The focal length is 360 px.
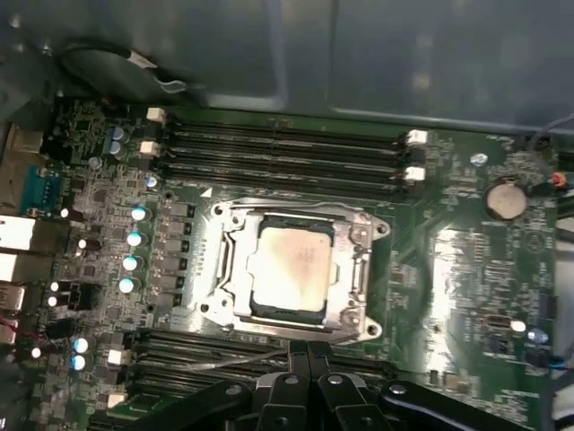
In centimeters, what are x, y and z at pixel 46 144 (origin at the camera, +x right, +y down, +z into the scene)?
(-13.7, -4.4, 20.1)

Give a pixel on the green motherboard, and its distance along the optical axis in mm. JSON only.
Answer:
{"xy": [466, 270], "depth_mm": 197}

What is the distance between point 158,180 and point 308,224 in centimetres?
9.3

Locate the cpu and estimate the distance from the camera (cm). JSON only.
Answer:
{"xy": [291, 262], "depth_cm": 19.6}

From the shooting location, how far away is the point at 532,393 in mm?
187

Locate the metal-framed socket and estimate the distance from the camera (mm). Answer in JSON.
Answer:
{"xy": [363, 270], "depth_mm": 196}

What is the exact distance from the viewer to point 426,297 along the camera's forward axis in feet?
0.646

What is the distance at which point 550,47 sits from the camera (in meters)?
0.133

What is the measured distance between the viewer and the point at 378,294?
199mm

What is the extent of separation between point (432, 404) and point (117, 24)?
0.188m

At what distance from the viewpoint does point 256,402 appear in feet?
0.346

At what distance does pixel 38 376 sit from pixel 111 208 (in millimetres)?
106

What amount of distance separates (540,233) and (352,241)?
106 mm

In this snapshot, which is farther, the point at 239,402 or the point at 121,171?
the point at 121,171

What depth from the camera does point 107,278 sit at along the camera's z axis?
210 mm

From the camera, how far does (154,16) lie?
146 millimetres

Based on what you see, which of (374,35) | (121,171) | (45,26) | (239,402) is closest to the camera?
(239,402)

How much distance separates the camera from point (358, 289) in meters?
0.194

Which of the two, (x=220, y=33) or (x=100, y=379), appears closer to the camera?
(x=220, y=33)

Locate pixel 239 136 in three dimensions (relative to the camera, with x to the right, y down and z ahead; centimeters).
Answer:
(-2.7, -5.1, 21.4)
